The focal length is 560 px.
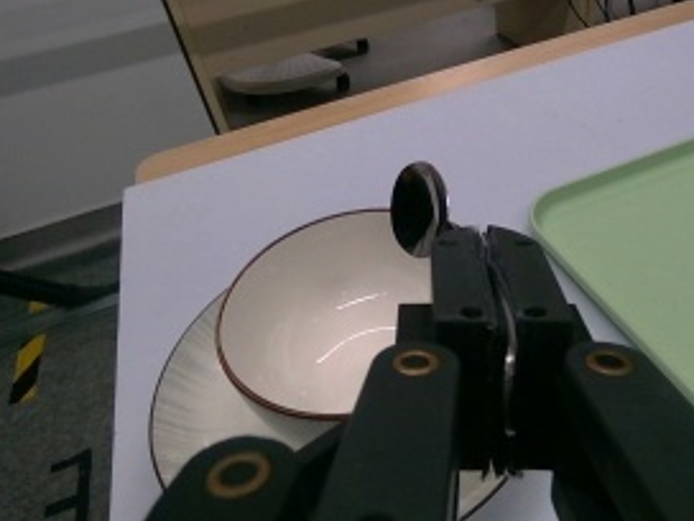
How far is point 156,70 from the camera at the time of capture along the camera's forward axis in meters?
1.370

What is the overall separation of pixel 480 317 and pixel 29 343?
148.1 cm

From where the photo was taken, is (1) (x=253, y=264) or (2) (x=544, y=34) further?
(2) (x=544, y=34)

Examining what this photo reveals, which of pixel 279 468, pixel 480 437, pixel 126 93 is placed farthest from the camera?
pixel 126 93

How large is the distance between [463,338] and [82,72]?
1.470m

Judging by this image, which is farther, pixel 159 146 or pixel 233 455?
pixel 159 146

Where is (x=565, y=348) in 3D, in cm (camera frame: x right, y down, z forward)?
(3.2, 1.3, 7.7)

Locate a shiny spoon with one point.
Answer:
[419,205]

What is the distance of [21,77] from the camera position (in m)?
1.323

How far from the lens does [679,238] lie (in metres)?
0.304

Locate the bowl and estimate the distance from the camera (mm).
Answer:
[322, 320], 272 mm

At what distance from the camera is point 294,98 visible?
194.5cm

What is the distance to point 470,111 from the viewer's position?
0.471m

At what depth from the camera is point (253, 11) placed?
4.582ft

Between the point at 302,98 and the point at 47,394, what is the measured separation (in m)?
1.182

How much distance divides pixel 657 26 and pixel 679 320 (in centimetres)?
46.8

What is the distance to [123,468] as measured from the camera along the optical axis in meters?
0.279

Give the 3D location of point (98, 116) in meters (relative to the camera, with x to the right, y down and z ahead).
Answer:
(-0.587, -0.347, 1.403)

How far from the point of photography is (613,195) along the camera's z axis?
1.131 feet
